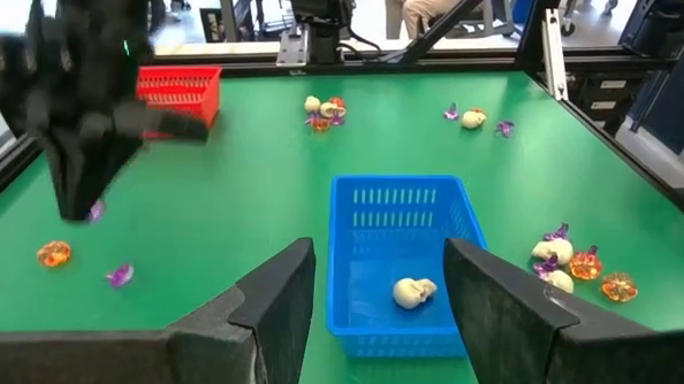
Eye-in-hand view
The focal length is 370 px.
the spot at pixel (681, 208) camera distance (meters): 0.387
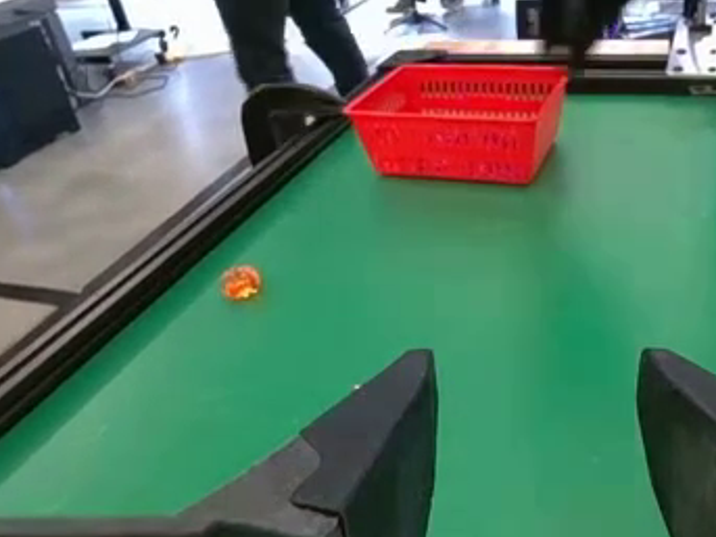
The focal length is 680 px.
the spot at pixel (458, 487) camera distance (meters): 0.276
